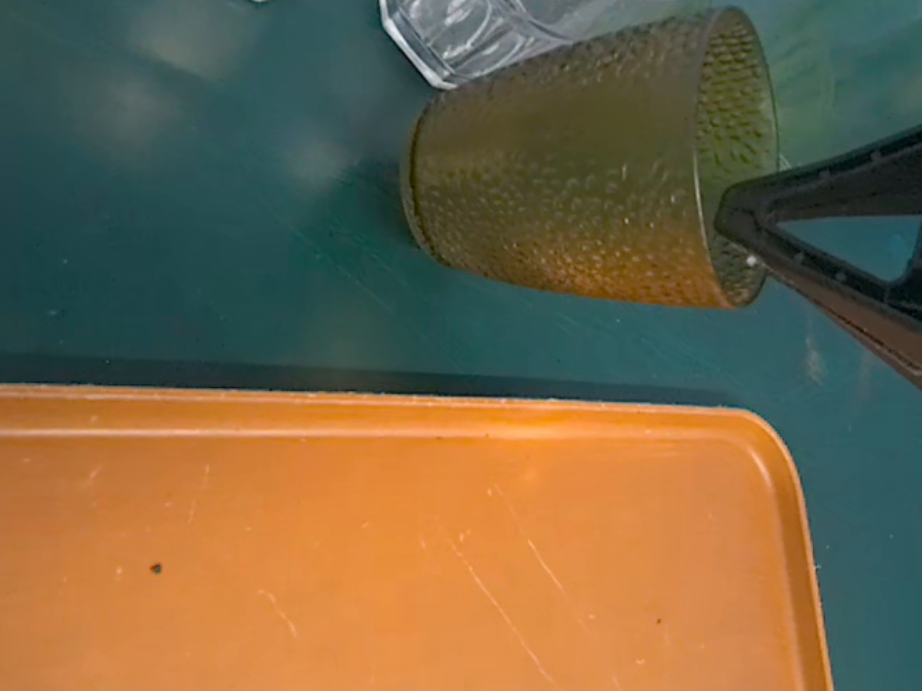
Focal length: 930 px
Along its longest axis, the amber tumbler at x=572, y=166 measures 11.4 centimeters.
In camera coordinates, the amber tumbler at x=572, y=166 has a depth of 25.8 centimeters.
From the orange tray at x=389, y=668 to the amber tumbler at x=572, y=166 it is 14.0 centimeters.
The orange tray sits 26.1 centimeters from the camera.
